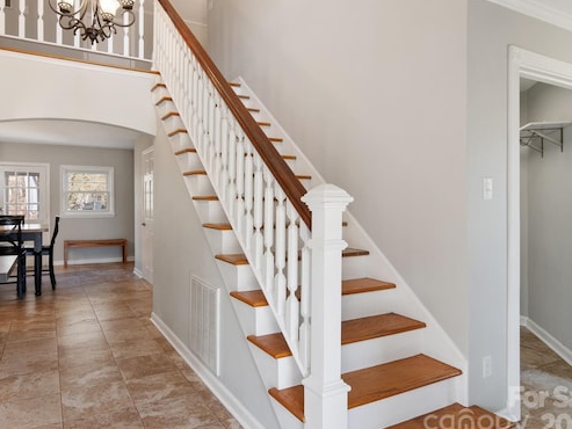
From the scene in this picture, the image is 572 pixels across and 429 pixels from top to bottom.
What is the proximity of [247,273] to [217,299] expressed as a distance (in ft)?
1.19

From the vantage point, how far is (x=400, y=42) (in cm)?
244

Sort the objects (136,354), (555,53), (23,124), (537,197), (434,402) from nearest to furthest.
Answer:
(434,402)
(555,53)
(136,354)
(537,197)
(23,124)

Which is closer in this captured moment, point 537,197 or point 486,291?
point 486,291

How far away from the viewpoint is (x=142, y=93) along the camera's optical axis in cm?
380

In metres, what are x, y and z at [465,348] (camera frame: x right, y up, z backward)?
(0.94, -0.71, -2.15)

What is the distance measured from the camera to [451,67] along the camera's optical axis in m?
2.16

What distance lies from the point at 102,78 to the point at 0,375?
2.65 m

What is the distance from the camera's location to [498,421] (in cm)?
205

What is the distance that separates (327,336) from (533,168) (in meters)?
3.23

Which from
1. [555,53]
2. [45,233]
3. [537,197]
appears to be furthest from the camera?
[45,233]

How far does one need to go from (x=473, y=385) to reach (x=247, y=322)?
1.25 m

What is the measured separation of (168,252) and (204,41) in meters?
4.98

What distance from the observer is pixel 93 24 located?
337cm

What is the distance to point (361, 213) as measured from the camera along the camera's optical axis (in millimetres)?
2786

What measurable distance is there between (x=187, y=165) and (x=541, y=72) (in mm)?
2438

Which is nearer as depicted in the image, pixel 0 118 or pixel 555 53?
pixel 555 53

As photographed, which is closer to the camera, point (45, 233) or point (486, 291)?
point (486, 291)

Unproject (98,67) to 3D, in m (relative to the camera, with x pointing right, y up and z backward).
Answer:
(-1.80, 1.40, -3.58)

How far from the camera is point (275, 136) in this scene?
372 cm

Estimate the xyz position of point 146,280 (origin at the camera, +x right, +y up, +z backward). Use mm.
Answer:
(-2190, -1026, -5988)

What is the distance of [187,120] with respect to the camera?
3.11 m

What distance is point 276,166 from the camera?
76.3 inches
